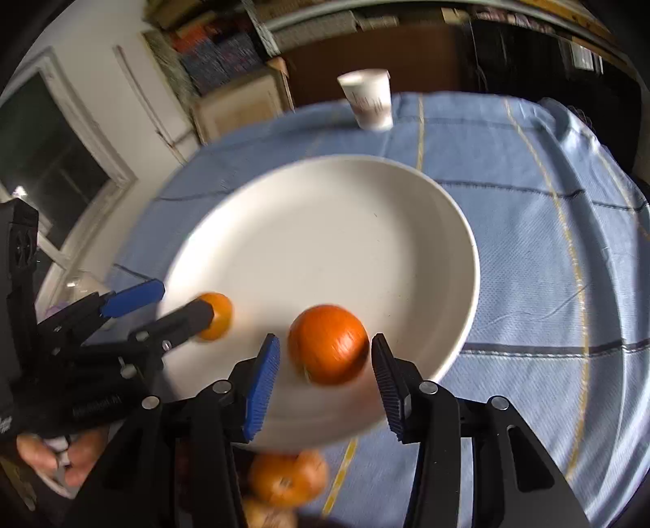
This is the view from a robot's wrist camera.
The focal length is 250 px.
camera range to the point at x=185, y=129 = 1166 millimetres
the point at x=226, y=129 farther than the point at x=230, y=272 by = 926 millimetres
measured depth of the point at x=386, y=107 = 291 millimetres
